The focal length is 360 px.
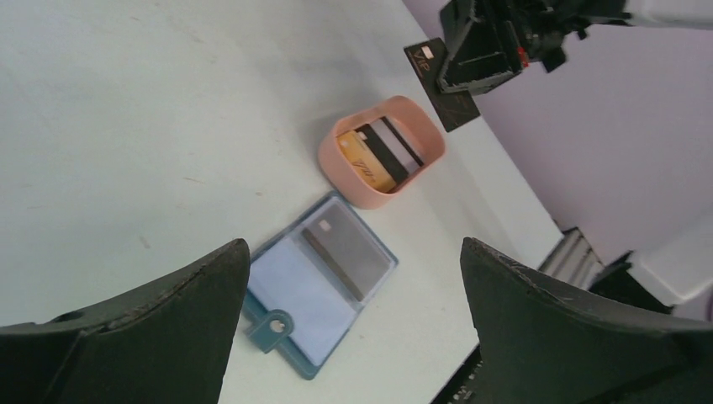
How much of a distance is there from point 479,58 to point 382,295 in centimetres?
25.0

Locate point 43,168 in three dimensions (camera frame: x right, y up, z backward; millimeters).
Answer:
(-218, 24, -248)

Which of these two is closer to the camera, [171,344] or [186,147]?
[171,344]

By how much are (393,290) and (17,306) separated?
0.290 metres

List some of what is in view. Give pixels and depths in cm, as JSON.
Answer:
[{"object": "orange-yellow card", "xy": [362, 160], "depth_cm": 42.6}, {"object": "black credit card", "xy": [452, 109], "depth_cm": 32.9}, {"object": "dark striped card", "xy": [390, 141], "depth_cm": 47.7}, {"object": "grey card", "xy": [347, 250], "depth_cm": 34.8}, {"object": "card holder", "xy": [287, 290], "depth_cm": 29.7}, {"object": "peach-pink tray", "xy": [370, 198], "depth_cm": 37.4}]

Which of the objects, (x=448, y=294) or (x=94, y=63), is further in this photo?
(x=448, y=294)

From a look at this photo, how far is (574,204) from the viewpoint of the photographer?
701 mm

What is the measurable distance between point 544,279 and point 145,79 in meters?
0.358

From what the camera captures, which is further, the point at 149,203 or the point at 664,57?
the point at 664,57

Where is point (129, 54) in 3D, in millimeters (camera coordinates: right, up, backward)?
(-209, 136, -327)

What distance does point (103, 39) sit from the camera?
319 mm

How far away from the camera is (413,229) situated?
43.6 centimetres

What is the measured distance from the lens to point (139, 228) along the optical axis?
26.6 centimetres

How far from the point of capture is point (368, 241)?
1.207 feet

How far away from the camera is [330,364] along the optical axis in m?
0.299

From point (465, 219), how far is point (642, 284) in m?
0.209

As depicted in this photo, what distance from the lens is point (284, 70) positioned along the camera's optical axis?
1.435 feet

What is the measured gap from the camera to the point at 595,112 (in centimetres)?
63.4
